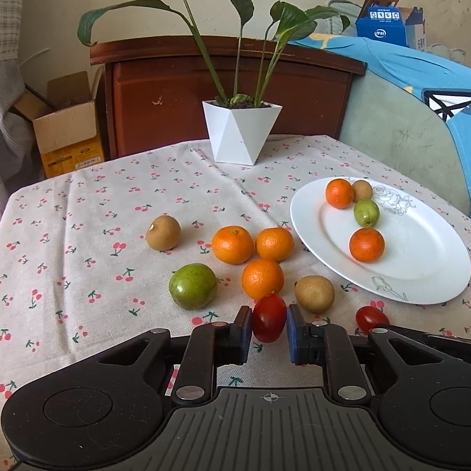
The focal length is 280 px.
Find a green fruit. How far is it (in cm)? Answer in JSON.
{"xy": [192, 286], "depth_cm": 16.6}
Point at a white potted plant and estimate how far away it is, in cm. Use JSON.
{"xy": [241, 133], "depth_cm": 33.6}
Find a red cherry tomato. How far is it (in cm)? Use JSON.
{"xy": [269, 318], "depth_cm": 14.2}
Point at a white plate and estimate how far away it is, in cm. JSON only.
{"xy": [430, 249], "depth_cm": 26.6}
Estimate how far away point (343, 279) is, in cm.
22.3
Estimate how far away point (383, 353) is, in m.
0.080
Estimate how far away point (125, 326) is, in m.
0.159
